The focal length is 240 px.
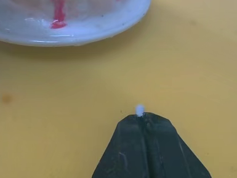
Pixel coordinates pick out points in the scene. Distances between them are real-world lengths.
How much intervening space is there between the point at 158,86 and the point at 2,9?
9.3 cm

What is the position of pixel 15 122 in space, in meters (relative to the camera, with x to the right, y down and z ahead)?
(-0.045, 0.015, 0.106)

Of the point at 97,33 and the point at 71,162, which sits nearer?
the point at 71,162

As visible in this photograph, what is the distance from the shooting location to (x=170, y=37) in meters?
0.16

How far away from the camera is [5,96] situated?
116 mm

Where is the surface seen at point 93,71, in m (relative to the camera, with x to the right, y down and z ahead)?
(-0.014, -0.010, 0.135)

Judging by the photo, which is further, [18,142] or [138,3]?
[138,3]

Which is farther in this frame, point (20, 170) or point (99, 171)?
point (20, 170)

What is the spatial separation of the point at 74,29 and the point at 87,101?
0.134 feet

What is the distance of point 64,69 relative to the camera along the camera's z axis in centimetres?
13.4

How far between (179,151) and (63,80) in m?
0.08

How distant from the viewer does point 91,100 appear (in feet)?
0.39

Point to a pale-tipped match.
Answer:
(139, 111)

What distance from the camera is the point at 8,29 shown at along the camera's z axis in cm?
12.7

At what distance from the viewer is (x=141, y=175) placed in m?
0.06

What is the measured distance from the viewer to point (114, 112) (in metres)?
0.12

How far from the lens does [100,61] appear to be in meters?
0.14
